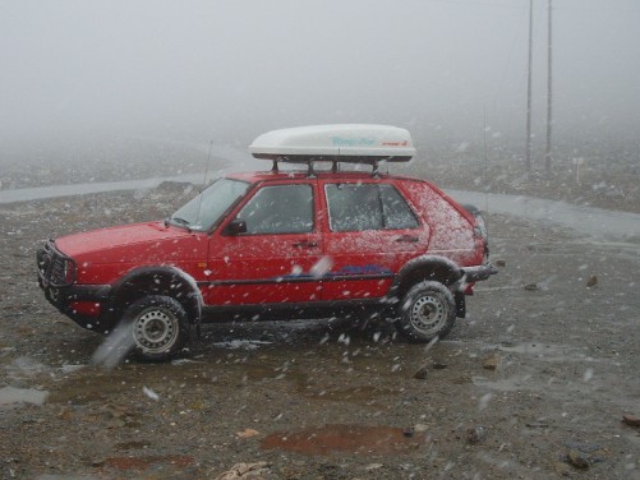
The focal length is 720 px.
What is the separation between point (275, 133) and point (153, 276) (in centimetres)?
203

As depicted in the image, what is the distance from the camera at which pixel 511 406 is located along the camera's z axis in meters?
5.87

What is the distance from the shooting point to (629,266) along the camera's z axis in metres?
12.3

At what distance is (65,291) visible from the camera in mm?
6498

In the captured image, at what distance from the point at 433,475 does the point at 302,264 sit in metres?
2.83

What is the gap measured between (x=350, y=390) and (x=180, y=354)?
1.82m

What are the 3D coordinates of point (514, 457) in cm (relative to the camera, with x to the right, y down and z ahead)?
(130, 146, 493)

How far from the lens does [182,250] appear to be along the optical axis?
22.0 feet

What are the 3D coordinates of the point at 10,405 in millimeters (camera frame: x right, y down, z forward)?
(-2444, 1308, 5648)

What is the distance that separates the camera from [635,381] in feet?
21.4

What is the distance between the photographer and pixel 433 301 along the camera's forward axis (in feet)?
25.2

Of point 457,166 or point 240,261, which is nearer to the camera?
point 240,261

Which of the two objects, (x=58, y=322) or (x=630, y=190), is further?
(x=630, y=190)

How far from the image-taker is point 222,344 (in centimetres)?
762

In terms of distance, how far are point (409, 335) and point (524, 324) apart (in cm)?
169

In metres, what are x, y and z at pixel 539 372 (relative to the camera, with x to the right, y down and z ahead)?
(2.02, 1.22, 6.79)

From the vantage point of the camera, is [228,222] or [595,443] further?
[228,222]

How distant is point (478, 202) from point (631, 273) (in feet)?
36.4

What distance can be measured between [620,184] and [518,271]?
14362 mm

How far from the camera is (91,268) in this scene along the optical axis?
21.2 feet

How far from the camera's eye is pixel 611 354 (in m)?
7.35

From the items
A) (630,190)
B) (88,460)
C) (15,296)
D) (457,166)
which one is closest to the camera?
(88,460)

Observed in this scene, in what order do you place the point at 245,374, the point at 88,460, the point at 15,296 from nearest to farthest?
the point at 88,460 < the point at 245,374 < the point at 15,296
